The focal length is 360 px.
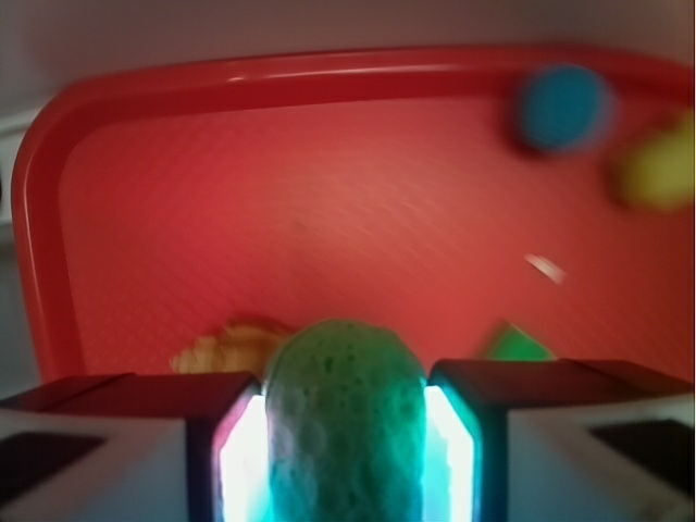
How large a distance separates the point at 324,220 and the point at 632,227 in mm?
190

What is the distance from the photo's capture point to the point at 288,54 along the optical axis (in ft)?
0.603

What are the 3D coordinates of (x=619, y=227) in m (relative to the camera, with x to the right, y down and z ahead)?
(0.177, -0.024, 0.207)

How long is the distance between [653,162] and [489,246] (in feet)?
0.322

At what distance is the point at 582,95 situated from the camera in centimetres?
17.4

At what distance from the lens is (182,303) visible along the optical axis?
0.208 meters

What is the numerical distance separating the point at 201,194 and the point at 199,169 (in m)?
0.014

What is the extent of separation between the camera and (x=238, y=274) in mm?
207

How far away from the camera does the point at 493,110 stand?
200mm

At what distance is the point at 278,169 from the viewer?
20.1cm

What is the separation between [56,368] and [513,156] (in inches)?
11.56

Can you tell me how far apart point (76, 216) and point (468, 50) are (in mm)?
239

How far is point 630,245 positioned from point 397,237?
14.7cm

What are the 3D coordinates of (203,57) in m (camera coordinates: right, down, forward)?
(-0.067, -0.110, 0.183)

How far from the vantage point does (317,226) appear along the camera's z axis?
0.205m

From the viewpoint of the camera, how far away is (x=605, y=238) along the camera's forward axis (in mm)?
208

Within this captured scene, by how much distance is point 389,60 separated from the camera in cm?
18.4

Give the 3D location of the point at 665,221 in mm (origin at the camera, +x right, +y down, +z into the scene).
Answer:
(212, -28, 207)
